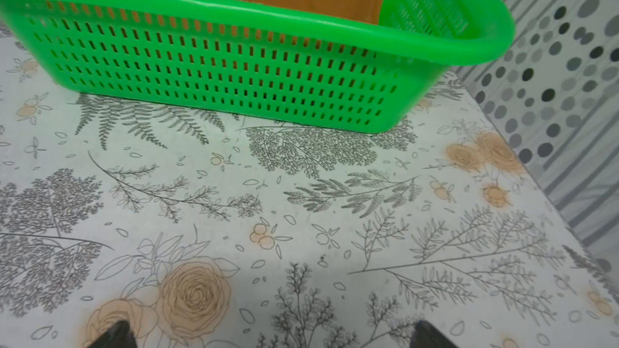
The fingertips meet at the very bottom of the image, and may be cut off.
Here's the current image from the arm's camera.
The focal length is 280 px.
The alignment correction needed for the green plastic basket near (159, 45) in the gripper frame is 75 mm to the left and 75 mm up.
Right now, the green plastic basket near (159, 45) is 175 mm from the gripper tips.
